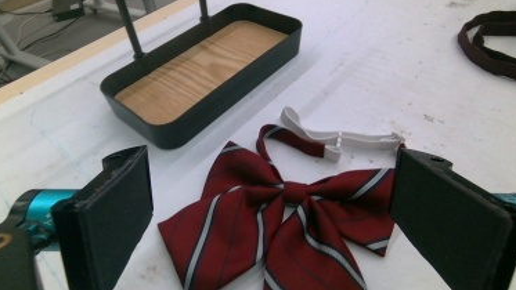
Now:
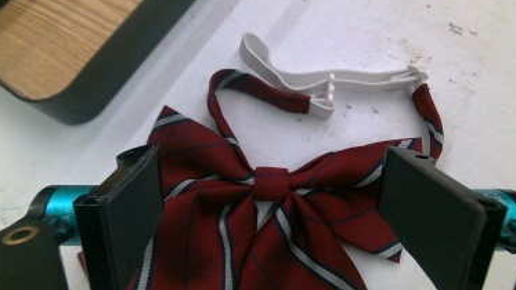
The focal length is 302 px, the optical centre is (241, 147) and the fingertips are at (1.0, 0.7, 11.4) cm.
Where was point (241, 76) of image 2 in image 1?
[280, 130]
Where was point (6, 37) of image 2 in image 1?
[135, 97]
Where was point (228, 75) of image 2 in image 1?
[272, 128]
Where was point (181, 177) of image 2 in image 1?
[234, 183]
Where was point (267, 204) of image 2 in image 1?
[291, 206]
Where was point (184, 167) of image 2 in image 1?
[237, 178]
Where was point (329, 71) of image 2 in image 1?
[339, 131]
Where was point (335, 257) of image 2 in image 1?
[338, 243]
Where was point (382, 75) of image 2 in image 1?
[374, 136]
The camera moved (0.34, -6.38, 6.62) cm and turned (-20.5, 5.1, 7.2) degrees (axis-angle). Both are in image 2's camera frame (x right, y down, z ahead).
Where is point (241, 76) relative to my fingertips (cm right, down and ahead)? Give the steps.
Same point in image 1: (280, 130)
Lens distortion: small
Corrected for the turn = (280, 130) rotated by (20.5, -5.1, -7.2) degrees = (245, 11)
Parallax in y = 11 - 76 = -65 px
Pixels from centre = 11 - 147 = -136 px
Depth = (focal length · move down - pixels from centre · move ahead) / parallax = (302 · (-6.38) - (-136) · 6.62) / (-65) = (-1926.76 - (-900.32)) / (-65) = -1026.44 / (-65) = 15.8 cm
Right of the camera = (x - centre x) · depth / focal length = (241 - 241) · 15.8 / 302 = 0.0 cm
Down from the camera = (y - centre y) · depth / focal length = (76 - 147) · 15.8 / 302 = -3.7 cm
Offset = (right, down, depth) - fingertips = (0.0, -3.7, 15.8) - (1.0, 0.7, 11.4) = (-1.0, -4.4, 4.4) cm
Is that point where the fingertips would close? no
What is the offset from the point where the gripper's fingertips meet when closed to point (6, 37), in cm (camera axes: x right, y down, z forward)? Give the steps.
Same point in image 1: (135, 97)
Lens distortion: small
Corrected for the turn = (135, 97) rotated by (20.5, -5.1, -7.2) degrees = (73, -12)
Parallax in x = 73 - 6 = 67 px
Pixels from centre = 73 - 241 = -168 px
Depth = (focal length · move right - pixels from centre · move ahead) / parallax = (302 · 0.34 - (-168) · 6.62) / 67 = (102.68 - (-1112.16)) / 67 = 1214.84 / 67 = 18.1 cm
Right of the camera ≈ -14.3 cm
Down from the camera ≈ -6.7 cm
Offset = (right, down, depth) - fingertips = (-14.3, -6.7, 18.1) - (1.0, 0.7, 11.4) = (-15.3, -7.4, 6.7) cm
Is that point where the fingertips would close? no
